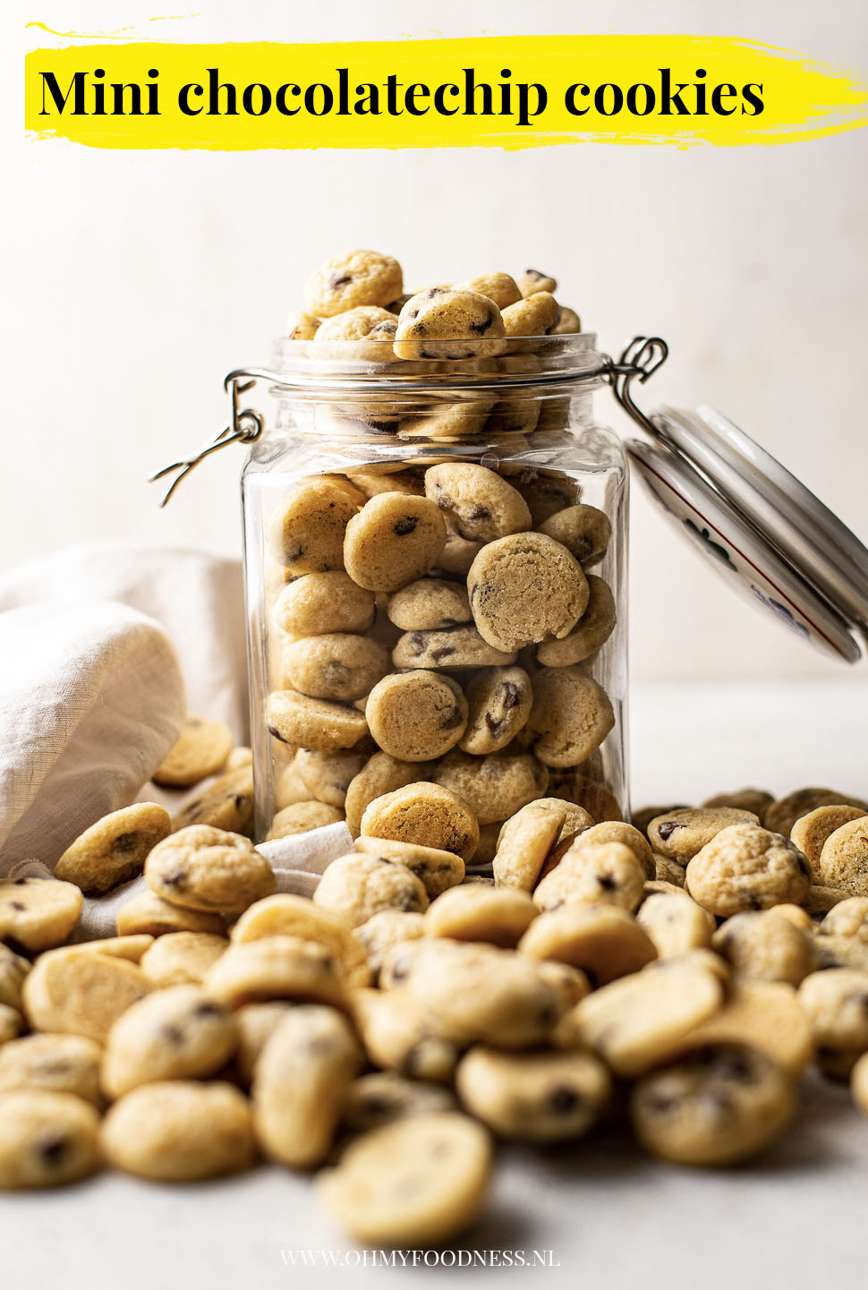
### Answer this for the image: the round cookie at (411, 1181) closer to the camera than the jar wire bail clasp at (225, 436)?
Yes

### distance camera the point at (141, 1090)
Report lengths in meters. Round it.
About 0.35 m

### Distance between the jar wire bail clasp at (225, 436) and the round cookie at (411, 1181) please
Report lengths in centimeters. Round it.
About 23 cm

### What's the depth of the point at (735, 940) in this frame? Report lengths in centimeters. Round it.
About 39 cm

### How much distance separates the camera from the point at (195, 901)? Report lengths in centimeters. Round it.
About 40 cm

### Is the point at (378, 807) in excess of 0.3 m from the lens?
Yes

